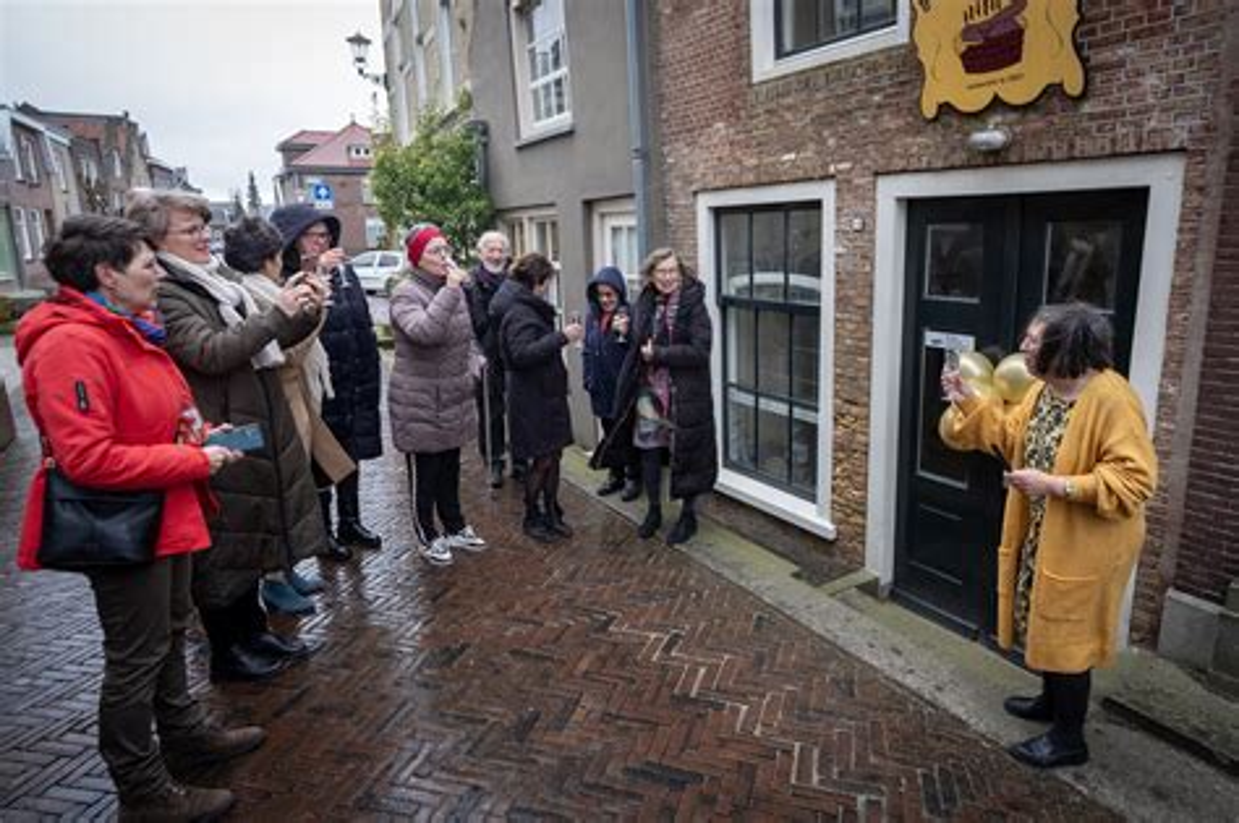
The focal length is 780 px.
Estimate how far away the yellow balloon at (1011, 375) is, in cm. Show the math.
Edge pixels: (1003, 357), (1020, 399)
Physical size: about 18.5 cm
Apparent size = sqrt((1020 - 1003)^2 + (399 - 357)^2) = 45 px
Distance from the camera = focal length * physical size / apparent size = 780 * 18.5 / 45 = 320.7 cm
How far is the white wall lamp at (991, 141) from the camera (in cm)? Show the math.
Edge pixels: (967, 139), (1011, 139)
Physical size: about 20.5 cm
Apparent size = 1011 - 967 = 44 px
Distance from the camera = focal length * physical size / apparent size = 780 * 20.5 / 44 = 363.4 cm
